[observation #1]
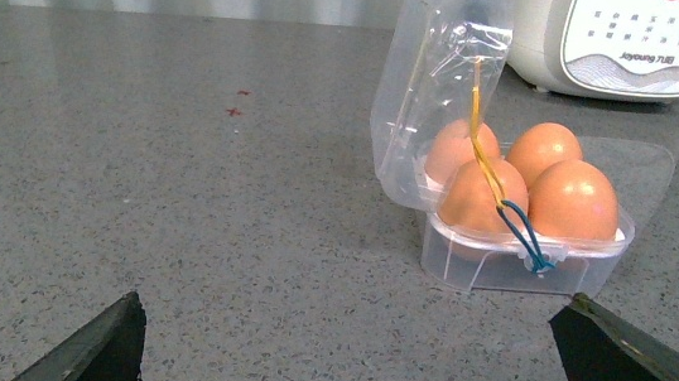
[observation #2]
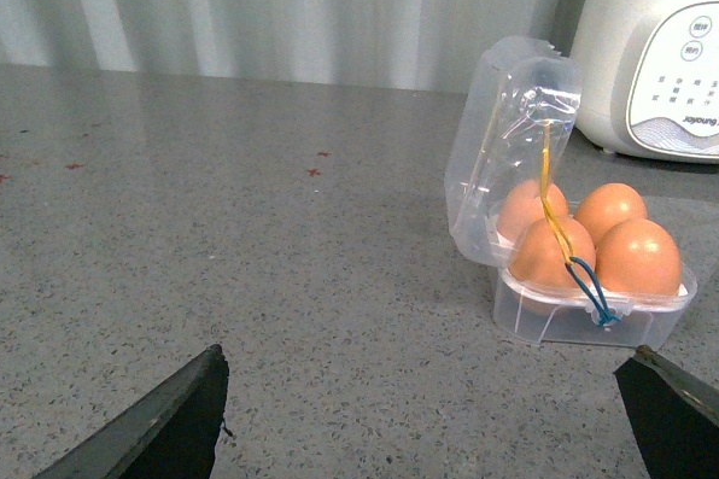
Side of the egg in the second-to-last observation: right.
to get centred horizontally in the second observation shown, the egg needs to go left.
